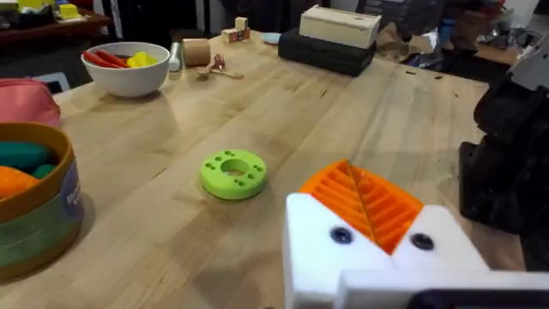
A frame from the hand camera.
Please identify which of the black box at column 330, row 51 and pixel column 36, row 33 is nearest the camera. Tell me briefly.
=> The black box at column 330, row 51, I think.
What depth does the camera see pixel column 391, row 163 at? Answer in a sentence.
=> The depth is 49.7 cm.
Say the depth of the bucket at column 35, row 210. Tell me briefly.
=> 26.4 cm, roughly.
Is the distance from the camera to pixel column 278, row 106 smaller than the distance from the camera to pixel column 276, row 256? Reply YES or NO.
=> NO.
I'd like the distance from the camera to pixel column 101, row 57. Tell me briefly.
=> Maybe 59.0 cm.
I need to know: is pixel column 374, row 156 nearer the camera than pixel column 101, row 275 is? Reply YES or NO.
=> NO.
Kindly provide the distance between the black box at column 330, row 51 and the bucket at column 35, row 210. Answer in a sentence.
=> That's roughly 69.3 cm.
